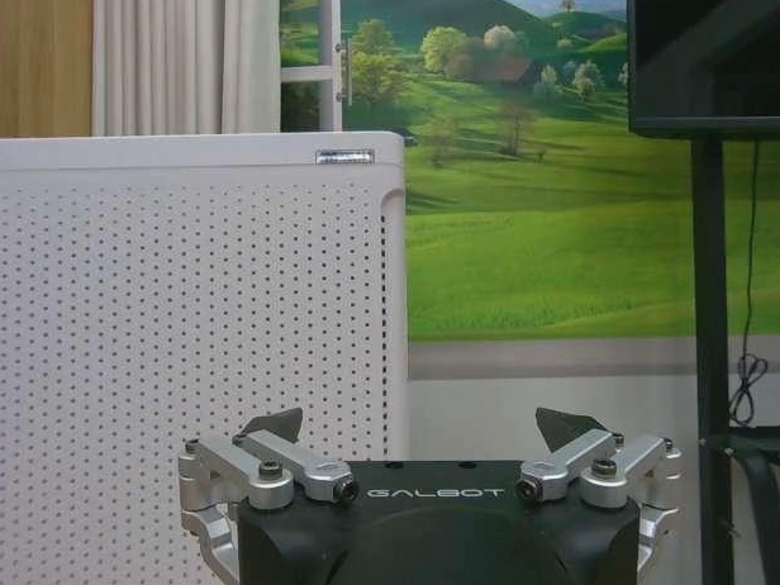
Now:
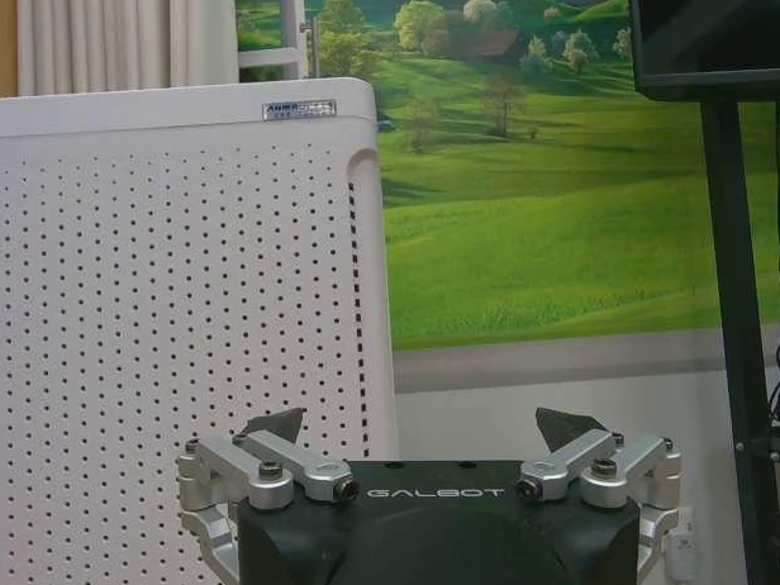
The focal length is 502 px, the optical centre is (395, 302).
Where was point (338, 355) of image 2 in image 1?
[367, 351]
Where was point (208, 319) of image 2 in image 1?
[267, 319]
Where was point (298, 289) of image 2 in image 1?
[338, 298]
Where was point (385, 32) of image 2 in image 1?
[412, 55]
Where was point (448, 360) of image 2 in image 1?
[454, 352]
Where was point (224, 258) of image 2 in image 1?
[281, 272]
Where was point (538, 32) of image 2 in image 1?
[551, 61]
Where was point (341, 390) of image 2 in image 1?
[368, 379]
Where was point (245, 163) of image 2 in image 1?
[300, 197]
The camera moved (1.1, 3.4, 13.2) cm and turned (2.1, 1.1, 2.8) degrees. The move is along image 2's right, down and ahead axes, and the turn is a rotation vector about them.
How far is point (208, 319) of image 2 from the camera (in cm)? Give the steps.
In image 1: (267, 319)
Lens distortion: small
Corrected for the turn = (267, 319) rotated by (-2.1, -1.1, -2.8) degrees = (258, 344)
Shift in x = 258 − 208 = 50 px
Pixels from centre = 258 − 395 = -137 px
Depth = (focal length × move right − pixels from centre × move ahead) / shift = (502 × 1.1 − (-137) × 13.2) / 50 = (552.2 − (-1808.4)) / 50 = 2360.6 / 50 = 47.2 cm
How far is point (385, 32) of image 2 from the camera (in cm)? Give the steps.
In image 1: (412, 55)
Lens distortion: small
Corrected for the turn = (412, 55) rotated by (-2.1, -1.1, -2.8) degrees = (391, 77)
Shift in y = 77 − 32 = 45 px
Pixels from centre = 77 − 302 = -225 px
Depth = (focal length × move down − pixels from centre × move ahead) / shift = (502 × 3.4 − (-225) × 13.2) / 45 = (1706.8 − (-2970)) / 45 = 4676.8 / 45 = 103.9 cm
